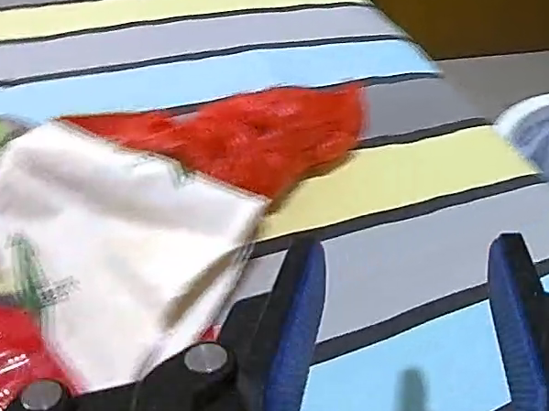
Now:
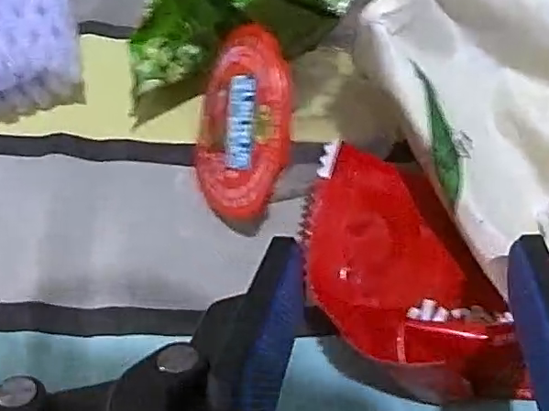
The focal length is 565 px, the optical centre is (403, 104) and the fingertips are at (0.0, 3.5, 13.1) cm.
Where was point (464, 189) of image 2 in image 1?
[51, 331]
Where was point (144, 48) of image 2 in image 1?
out of view
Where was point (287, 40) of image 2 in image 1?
out of view
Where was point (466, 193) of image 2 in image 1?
[54, 334]
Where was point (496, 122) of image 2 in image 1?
[102, 263]
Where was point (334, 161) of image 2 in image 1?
out of view
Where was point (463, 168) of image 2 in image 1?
[50, 314]
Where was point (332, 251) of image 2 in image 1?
out of view
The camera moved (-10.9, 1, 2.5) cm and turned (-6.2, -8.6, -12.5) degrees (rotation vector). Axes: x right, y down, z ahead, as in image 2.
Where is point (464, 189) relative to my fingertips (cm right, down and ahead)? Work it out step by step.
Match in image 1: (51, 331)
Lens distortion: too large to triangulate
Estimated depth ≈ 13.0 cm
Right of the camera = (x - centre x) · depth / focal length = (464 - 403) · 13.0 / 565 = 1.4 cm
Down from the camera = (y - centre y) · depth / focal length = (189 - 104) · 13.0 / 565 = 2.0 cm
From the fingertips = (right, down, depth) - fingertips = (1.4, 2.0, 13.0) - (0.0, 3.5, 13.1) = (1.4, -1.5, -0.1) cm
Between the fingers? maybe
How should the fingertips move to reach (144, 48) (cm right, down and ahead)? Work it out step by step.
Match in image 1: out of view, so can't triangulate
Estimated depth ≈ 13.7 cm
Right of the camera ≈ -6.8 cm
Down from the camera ≈ -1.5 cm
From the fingertips = (right, down, depth) - fingertips = (-6.8, -1.5, 13.7) - (0.0, 3.5, 13.1) = (-6.8, -5.0, 0.6) cm
Between the fingers? no
